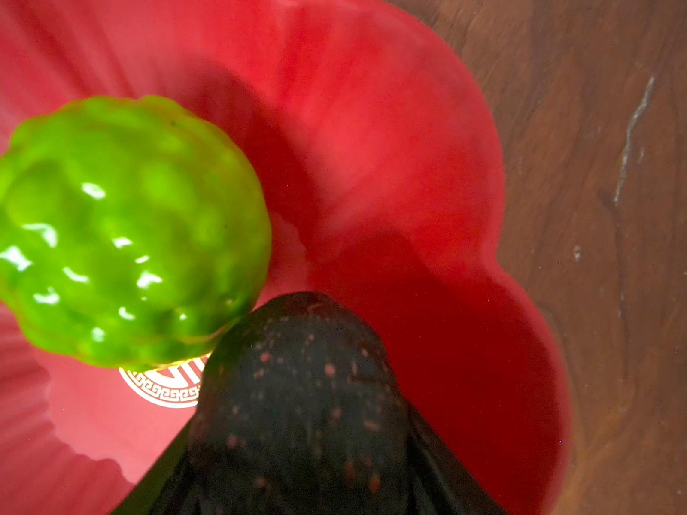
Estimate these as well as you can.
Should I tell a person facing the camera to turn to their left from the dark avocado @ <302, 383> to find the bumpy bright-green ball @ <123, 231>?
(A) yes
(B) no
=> B
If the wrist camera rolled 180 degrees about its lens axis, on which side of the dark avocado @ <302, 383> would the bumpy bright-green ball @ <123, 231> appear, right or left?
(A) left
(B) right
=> B
